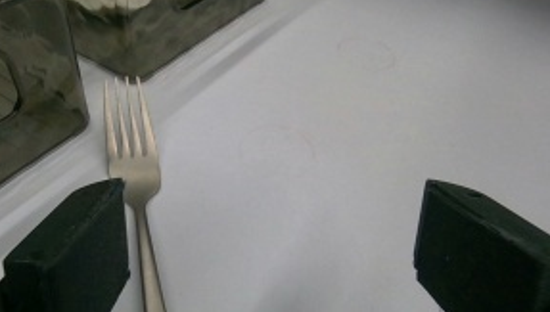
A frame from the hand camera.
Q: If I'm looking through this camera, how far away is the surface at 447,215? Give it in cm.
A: 8.8 cm
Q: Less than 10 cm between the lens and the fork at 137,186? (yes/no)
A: No
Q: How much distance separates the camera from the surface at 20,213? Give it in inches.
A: 6.7 in
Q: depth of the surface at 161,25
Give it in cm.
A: 23.3 cm
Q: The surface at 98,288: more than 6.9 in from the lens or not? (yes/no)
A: No
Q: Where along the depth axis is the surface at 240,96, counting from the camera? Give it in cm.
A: 24.5 cm
